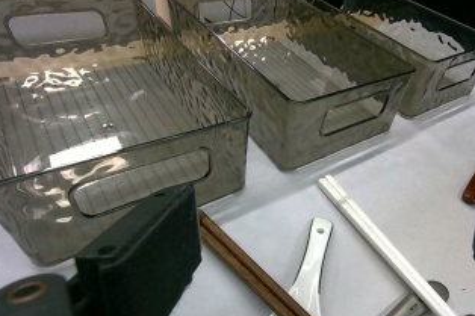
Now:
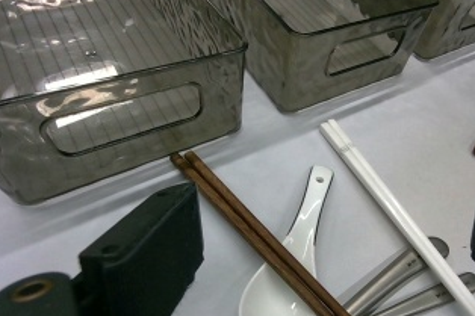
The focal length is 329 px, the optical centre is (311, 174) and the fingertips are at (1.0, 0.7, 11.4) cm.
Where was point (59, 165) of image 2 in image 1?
[79, 227]
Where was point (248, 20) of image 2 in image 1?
[250, 91]
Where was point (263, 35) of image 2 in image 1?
[263, 103]
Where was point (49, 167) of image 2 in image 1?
[69, 229]
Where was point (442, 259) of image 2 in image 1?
[443, 302]
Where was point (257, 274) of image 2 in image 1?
out of view
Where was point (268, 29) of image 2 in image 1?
[268, 98]
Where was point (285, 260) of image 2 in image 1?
[291, 309]
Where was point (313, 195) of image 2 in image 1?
[315, 246]
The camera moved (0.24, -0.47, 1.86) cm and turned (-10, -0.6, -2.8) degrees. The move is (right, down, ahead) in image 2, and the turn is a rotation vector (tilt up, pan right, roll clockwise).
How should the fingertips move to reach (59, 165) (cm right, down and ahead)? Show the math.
In image 1: (79, 227)
Lens distortion: small
Without the rotation = (79, 227) rotated by (10, 0.6, 2.8) degrees = (85, 158)
Parallax in x = 85 - 59 = 26 px
Pixels from centre = 85 - 311 = -226 px
Depth = (focal length × move right - pixels from centre × move ahead) / parallax = (329 × 0.24 - (-226) × 1.86) / 26 = (78.96 - (-420.36)) / 26 = 499.32 / 26 = 19.2 cm
Right of the camera ≈ -14.9 cm
Down from the camera ≈ -0.5 cm
Offset = (right, down, depth) - fingertips = (-14.9, -0.5, 19.2) - (1.0, 0.7, 11.4) = (-15.9, -1.2, 7.8) cm
Would the fingertips close on that exact spot? no
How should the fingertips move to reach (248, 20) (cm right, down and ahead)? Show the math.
In image 1: (250, 91)
Lens distortion: small
Without the rotation = (250, 91) rotated by (10, 0.6, 2.8) degrees = (256, 24)
Parallax in x = 256 - 248 = 8 px, too small to triangulate
Depth by eye ≈ 25.9 cm
Right of the camera = (x - centre x) × depth / focal length = (248 - 311) × 25.9 / 329 = -5.0 cm
Down from the camera = (y - centre y) × depth / focal length = (20 - 174) × 25.9 / 329 = -12.1 cm
Offset = (right, down, depth) - fingertips = (-5.0, -12.1, 25.9) - (1.0, 0.7, 11.4) = (-6.0, -12.8, 14.5) cm
Would the fingertips close on that exact spot? no
